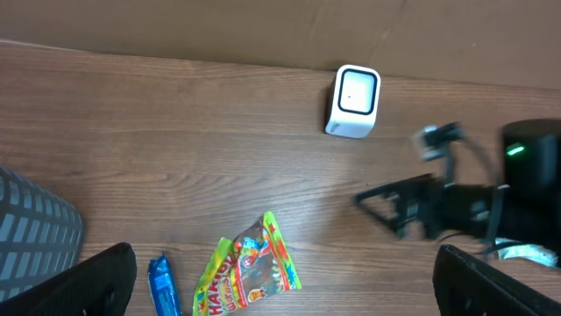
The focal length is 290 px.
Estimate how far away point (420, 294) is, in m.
0.519
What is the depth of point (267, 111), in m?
0.595
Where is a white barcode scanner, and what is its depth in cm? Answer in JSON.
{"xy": [355, 101], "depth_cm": 55.0}
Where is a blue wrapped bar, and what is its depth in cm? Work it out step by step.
Location: (162, 285)
Edges: (151, 289), (175, 284)
Apparent size = √((175 - 151)² + (289 - 284)²) = 25 px
Actual size ≈ 3.7 cm
Depth = focal length × actual size / apparent size = 290 × 3.7 / 25 = 42.9 cm
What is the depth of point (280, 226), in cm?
52.4
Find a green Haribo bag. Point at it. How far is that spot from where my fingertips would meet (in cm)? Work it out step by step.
Where the fingertips would meet: at (279, 259), depth ≈ 9.5 cm
Green Haribo bag: at (250, 276), depth ≈ 44.6 cm
Forward = object depth - fingertip depth = 44.6 - 9.5 = 35.1 cm
Right of the fingertips ≈ -5.0 cm
Down from the fingertips ≈ 15.2 cm
Straight-line distance = √(forward² + right² + down²) = √(35.1² + (-5.0)² + 15.2²) = 38.6 cm
